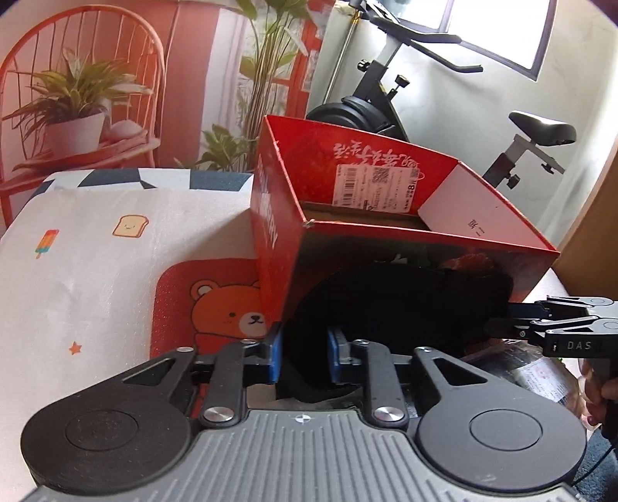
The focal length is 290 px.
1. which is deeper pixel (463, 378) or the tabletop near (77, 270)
The tabletop near (77, 270)
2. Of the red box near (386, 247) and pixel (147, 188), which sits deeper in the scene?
Pixel (147, 188)
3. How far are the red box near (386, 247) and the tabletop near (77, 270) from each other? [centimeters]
~29.2 centimeters
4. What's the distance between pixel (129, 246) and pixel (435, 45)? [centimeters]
~138.0 centimeters
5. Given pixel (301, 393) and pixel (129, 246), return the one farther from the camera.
Pixel (129, 246)
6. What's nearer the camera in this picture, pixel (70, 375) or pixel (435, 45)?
Pixel (70, 375)
